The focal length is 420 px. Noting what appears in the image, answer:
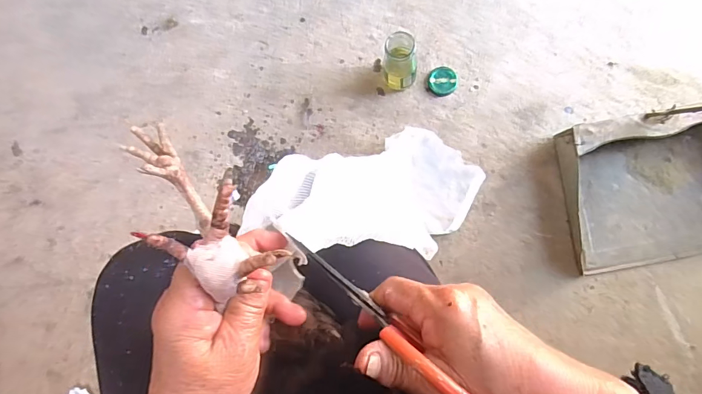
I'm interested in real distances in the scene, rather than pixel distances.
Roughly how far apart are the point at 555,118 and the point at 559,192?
0.452ft

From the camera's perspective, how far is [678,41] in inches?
30.16

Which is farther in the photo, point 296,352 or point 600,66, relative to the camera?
point 600,66

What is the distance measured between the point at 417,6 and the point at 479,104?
8.79 inches

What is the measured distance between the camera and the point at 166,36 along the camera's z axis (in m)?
0.833

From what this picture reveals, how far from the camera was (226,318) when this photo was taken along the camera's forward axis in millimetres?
243

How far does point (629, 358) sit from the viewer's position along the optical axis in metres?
0.685

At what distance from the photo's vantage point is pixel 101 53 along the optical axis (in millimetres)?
829

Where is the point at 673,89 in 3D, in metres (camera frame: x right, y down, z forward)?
(0.585, -0.195, 0.754)

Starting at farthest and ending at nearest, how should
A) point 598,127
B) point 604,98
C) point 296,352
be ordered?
point 604,98 > point 598,127 > point 296,352

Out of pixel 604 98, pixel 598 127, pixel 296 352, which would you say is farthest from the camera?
pixel 604 98

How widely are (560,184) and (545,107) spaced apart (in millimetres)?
145

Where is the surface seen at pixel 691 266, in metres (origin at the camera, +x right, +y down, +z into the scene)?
(0.590, 0.121, 0.721)

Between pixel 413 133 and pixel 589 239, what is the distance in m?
0.364

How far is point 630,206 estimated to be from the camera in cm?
72.7

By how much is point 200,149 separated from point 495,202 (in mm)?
566

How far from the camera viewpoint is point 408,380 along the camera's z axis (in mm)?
230

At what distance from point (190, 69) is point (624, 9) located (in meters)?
0.831

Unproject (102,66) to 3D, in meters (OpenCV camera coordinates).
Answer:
(-0.493, -0.260, 0.826)

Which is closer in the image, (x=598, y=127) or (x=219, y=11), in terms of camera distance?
(x=598, y=127)

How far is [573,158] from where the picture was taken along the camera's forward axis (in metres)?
0.693

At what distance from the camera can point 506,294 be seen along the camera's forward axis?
733mm

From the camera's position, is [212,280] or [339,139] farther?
[339,139]
